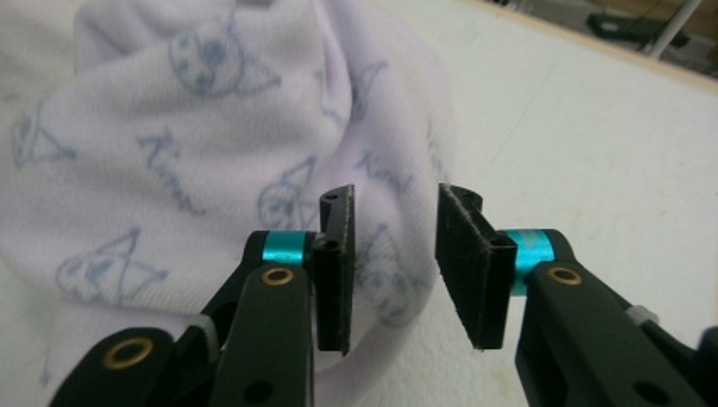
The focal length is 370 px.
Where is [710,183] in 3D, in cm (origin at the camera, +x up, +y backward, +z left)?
(1.2, -22.4, -21.5)

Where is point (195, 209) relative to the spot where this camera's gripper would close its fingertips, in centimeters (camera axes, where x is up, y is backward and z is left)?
(0.4, -1.3, 6.4)

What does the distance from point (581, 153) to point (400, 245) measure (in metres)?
0.177

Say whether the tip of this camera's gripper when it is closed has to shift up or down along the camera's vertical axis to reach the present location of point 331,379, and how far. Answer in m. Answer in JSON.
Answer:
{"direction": "down", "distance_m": 0.057}

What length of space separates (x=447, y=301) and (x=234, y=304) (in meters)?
0.114

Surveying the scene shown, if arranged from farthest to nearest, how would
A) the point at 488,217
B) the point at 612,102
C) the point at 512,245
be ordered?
the point at 612,102 > the point at 488,217 > the point at 512,245

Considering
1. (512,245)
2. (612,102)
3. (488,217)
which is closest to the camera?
(512,245)

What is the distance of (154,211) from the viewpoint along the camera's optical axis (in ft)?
0.402

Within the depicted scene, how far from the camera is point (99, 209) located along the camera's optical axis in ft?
0.381

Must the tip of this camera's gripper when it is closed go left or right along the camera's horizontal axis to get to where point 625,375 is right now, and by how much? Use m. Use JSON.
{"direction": "right", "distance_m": 0.026}

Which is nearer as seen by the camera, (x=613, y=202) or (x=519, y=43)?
(x=613, y=202)

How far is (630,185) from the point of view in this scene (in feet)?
0.713

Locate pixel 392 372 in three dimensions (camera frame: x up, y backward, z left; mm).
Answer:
(-65, -141, -13)

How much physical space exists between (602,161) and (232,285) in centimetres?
23.9

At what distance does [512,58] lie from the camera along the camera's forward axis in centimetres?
29.9

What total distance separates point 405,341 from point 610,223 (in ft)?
0.443

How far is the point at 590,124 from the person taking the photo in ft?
0.827

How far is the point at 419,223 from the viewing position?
121 mm

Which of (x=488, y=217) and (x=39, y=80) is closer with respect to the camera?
(x=488, y=217)

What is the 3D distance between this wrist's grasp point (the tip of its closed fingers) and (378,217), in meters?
0.010

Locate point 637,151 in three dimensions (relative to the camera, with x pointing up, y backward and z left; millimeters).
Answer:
(33, -237, -181)

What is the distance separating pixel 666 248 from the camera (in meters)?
0.190

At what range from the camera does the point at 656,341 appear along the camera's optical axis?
0.200 feet

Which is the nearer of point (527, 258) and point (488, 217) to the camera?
point (527, 258)

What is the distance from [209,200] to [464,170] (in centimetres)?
14.4

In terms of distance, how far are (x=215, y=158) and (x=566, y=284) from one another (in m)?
0.110

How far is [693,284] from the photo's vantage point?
0.178m
